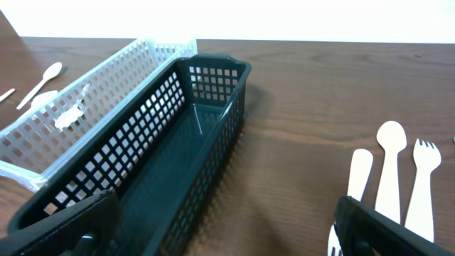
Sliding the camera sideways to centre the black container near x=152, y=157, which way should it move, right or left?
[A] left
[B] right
[A] left

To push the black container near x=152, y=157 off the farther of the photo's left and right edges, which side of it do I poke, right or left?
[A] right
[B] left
[B] left

